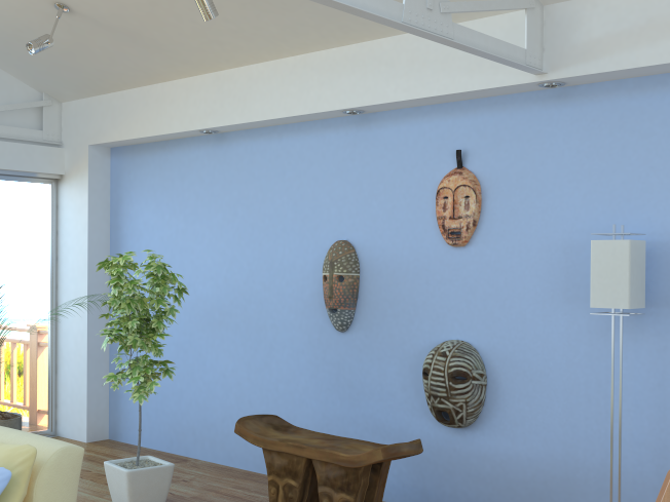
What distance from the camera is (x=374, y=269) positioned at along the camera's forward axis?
5201 mm

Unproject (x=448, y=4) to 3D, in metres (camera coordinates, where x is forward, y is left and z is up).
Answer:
(3.71, -0.45, 0.99)

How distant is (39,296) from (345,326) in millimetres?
2740

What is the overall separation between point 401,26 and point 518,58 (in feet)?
3.00

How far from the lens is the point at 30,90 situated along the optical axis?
6712 millimetres

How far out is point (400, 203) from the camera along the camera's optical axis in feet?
16.7

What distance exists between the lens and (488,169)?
4.75 metres

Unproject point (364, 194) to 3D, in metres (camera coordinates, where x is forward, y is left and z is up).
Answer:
(5.26, -0.17, 0.32)

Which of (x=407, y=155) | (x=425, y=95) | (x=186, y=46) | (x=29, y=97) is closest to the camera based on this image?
(x=425, y=95)

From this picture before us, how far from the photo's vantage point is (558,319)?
449 centimetres

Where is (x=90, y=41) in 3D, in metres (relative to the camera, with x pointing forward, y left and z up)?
(5.78, 1.56, 1.34)

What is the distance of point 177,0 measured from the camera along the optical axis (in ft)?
16.6

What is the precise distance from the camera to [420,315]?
4.99 m

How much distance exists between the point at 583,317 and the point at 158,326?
2.16 meters

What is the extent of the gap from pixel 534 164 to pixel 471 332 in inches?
36.1

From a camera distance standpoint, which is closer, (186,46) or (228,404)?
(186,46)

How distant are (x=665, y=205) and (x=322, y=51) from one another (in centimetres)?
208

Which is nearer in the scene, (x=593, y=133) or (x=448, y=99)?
(x=593, y=133)

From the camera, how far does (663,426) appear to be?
13.7 feet

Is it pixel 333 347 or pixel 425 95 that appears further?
pixel 333 347

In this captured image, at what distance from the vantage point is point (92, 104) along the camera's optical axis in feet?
21.7

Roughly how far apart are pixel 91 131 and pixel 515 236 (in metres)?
3.42

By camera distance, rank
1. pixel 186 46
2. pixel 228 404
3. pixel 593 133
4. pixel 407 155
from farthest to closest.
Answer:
1. pixel 228 404
2. pixel 186 46
3. pixel 407 155
4. pixel 593 133
